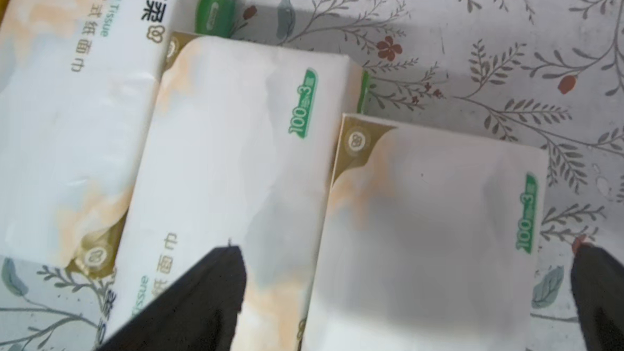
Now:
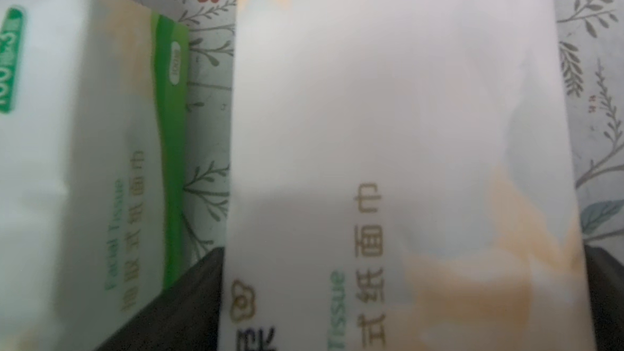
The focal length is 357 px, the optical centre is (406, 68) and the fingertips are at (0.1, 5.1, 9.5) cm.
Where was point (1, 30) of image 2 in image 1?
[303, 84]
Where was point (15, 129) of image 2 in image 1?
[306, 151]
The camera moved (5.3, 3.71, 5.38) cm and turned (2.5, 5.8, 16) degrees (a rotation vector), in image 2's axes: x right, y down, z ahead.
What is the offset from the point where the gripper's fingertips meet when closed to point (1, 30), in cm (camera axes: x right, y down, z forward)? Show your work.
Same point in image 1: (303, 84)
Lens distortion: small
Without the rotation = (303, 84) rotated by (-2.5, -5.8, -16) degrees = (273, 134)
Disparity in x = 273 - 1 = 272 px
Pixels from centre = 273 - 406 = -133 px
Depth = (focal length · move right - pixels from centre · move ahead) / disparity = (357 · 5.3 - (-133) · 5.38) / 272 = (1892.1 - (-715.54)) / 272 = 2607.64 / 272 = 9.6 cm
Right of the camera = (x - centre x) · depth / focal length = (1 - 406) · 9.6 / 357 = -10.9 cm
Down from the camera = (y - centre y) · depth / focal length = (30 - 68) · 9.6 / 357 = -1.0 cm
From the fingertips = (right, down, depth) - fingertips = (-10.9, -1.0, 9.6) - (0.1, 5.1, 9.5) = (-11.0, -6.1, 0.1) cm
Between the fingers? no
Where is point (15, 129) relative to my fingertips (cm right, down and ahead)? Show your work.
Same point in image 1: (306, 151)
Lens distortion: small
Without the rotation = (306, 151) rotated by (-2.5, -5.8, -16) degrees = (295, 201)
Disparity in x = 295 - 15 = 280 px
Pixels from centre = 295 - 406 = -111 px
Depth = (focal length · move right - pixels from centre · move ahead) / disparity = (357 · 5.3 - (-111) · 5.38) / 280 = (1892.1 - (-597.18)) / 280 = 2489.28 / 280 = 8.9 cm
Right of the camera = (x - centre x) · depth / focal length = (15 - 406) · 8.9 / 357 = -9.7 cm
Down from the camera = (y - centre y) · depth / focal length = (129 - 68) · 8.9 / 357 = 1.5 cm
From the fingertips = (right, down, depth) - fingertips = (-9.7, 1.5, 8.9) - (0.1, 5.1, 9.5) = (-9.8, -3.6, -0.6) cm
Between the fingers? no
